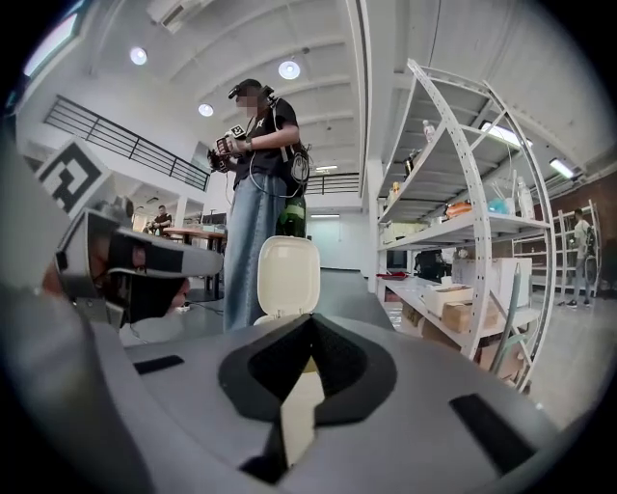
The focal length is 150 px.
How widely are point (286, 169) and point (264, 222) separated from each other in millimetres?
329

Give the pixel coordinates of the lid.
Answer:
(288, 276)

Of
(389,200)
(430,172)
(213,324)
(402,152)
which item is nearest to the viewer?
(430,172)

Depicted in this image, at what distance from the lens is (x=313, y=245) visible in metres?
0.455

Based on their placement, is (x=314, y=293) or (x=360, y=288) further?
(x=360, y=288)

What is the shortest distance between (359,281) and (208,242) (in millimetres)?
2966

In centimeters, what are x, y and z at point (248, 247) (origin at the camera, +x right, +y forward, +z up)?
(-25.4, 57.3, -1.3)

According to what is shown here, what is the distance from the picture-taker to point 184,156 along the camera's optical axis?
12.795 ft

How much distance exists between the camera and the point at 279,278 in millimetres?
411

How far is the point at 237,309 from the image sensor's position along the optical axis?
0.549 m

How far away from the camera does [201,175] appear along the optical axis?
478.8 centimetres

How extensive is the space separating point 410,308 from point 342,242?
148.98 inches

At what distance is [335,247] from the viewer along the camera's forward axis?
197.86 inches

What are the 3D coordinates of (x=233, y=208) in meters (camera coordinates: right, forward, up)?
(-0.348, 0.612, 0.162)

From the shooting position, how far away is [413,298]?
788mm

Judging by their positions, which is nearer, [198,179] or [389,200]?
[389,200]

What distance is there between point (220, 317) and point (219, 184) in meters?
5.257

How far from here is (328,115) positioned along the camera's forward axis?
3.991 meters
